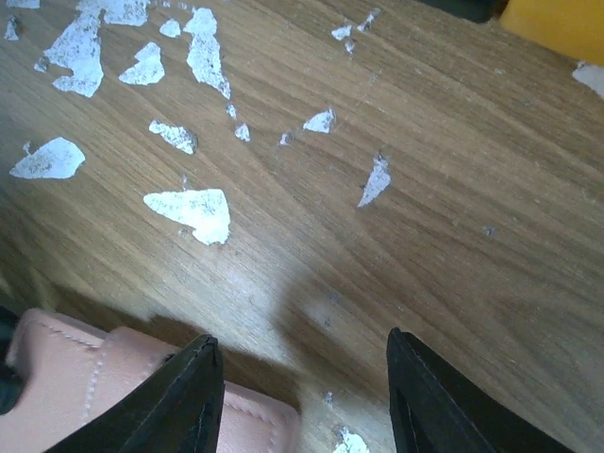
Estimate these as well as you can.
[request] How far is the spot at column 181, row 147 from me, looking through this camera in inches?
[reply] 4.9 inches.
[request] dist the spot at column 171, row 205 to the spot at column 589, row 391 in inches?
[reply] 5.2 inches.
[request] Q: distance between the spot at column 334, row 171 and the spot at column 557, row 385 in inches?
[reply] 3.2 inches.
[request] what depth is the spot at column 55, row 26 at
Answer in inches.
[reply] 5.4 inches.
[request] What's the straight distance from the spot at column 55, row 26 over to the spot at column 181, row 147 in inches?
[reply] 2.8 inches.
[request] Note to self: check how much farther the spot at column 171, row 205 is from the camera than the spot at column 528, row 125. Answer in inches.
[reply] 1.2 inches.
[request] 6 inches — is the spot at column 557, row 385 closer than that to the camera? Reply YES or NO.
[reply] YES.
[request] Could you estimate how far the spot at column 589, row 391 is from the camera in inches?
[reply] 3.7 inches.
